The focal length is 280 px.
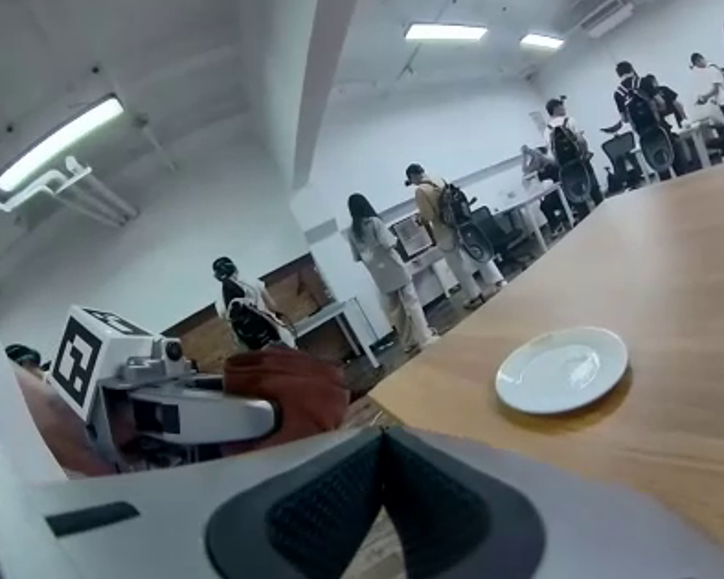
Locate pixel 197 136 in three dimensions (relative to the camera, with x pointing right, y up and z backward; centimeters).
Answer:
(-188.6, 173.3, -273.2)

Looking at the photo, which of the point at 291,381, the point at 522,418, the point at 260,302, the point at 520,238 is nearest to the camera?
the point at 291,381

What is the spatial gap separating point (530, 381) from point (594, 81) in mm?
6097

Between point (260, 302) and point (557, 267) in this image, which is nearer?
point (557, 267)

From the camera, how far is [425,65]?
10.134 feet

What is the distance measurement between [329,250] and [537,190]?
295.1 centimetres

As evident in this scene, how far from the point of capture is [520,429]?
22.5 cm

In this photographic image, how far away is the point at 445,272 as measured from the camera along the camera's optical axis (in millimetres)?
3576

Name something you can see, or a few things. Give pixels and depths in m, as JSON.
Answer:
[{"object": "plate", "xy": [563, 370], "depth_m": 0.255}]

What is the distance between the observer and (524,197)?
11.231ft

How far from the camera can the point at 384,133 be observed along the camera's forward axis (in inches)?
131.16

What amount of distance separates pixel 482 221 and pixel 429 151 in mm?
1194

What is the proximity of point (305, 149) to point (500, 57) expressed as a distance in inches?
156.77

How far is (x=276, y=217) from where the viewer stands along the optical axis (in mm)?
2962

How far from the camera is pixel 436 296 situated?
3518 mm

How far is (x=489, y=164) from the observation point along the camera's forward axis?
12.424 ft

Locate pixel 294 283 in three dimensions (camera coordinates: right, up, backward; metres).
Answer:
(-0.719, 0.060, -2.950)

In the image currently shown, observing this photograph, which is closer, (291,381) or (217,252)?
(291,381)
